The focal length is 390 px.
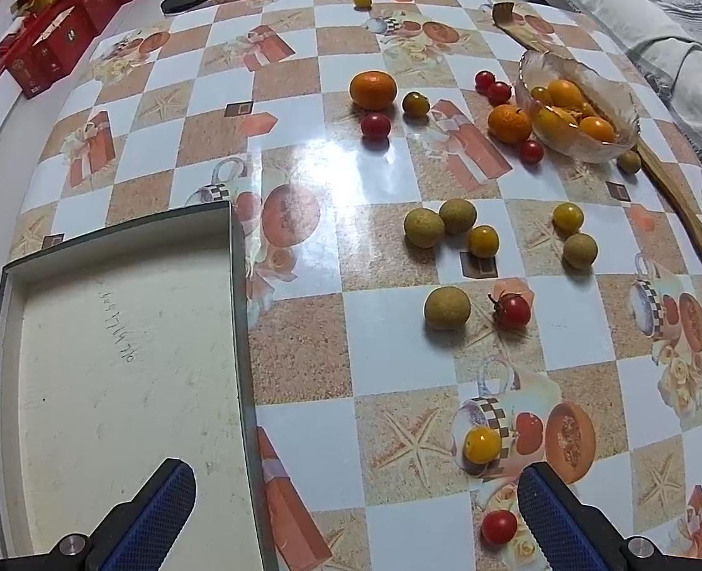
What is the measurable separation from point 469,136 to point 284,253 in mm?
185

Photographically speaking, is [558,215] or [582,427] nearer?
[582,427]

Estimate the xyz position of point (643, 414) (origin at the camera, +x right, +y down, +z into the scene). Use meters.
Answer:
(0.216, 0.084, 0.213)

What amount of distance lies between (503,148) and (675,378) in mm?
237

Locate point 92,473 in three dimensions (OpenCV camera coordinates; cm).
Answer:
(-17.7, 11.8, 19.6)

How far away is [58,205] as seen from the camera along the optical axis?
286mm

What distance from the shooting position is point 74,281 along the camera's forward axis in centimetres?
25.1

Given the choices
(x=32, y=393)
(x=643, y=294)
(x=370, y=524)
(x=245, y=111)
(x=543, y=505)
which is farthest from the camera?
(x=245, y=111)

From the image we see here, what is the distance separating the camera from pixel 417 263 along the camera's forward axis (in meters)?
0.26

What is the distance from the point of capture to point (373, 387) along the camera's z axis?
22.6 cm

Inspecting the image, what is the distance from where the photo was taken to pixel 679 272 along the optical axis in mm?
259

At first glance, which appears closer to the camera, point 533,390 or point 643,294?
point 533,390

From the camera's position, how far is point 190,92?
0.34 meters

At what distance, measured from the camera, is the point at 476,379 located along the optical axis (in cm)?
22.7

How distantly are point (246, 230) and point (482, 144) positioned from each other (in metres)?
0.20

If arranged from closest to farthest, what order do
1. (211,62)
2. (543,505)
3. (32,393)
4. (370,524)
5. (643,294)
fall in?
(543,505), (370,524), (32,393), (643,294), (211,62)

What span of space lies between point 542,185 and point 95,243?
347mm

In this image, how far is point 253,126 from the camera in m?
0.31

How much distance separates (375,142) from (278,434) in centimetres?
23.0

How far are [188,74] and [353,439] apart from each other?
1.296 ft

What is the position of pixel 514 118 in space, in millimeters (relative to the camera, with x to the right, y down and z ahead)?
(132, -143, 280)

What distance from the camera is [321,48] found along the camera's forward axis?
0.36m

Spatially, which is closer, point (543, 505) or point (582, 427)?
point (543, 505)
